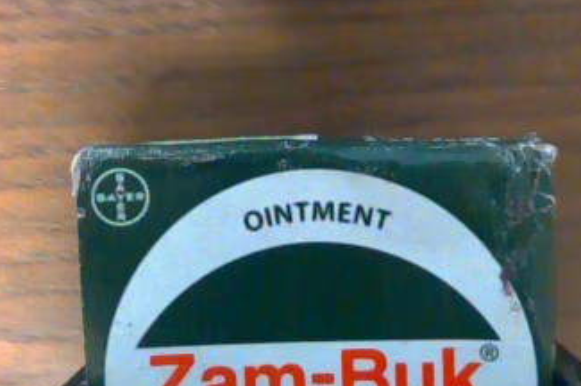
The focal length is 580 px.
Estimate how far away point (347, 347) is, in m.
0.071
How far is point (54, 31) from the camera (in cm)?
10.1
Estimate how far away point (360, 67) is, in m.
0.101
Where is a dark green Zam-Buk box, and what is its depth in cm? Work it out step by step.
Position in the image: (317, 274)
Edges: (84, 322), (553, 322)
Size in pixels = 553 - 84 = 469 px
Actual size ≈ 5.8 cm
Distance = focal length × actual size / size in pixels = 580 × 5.8 / 469 = 7.2 cm
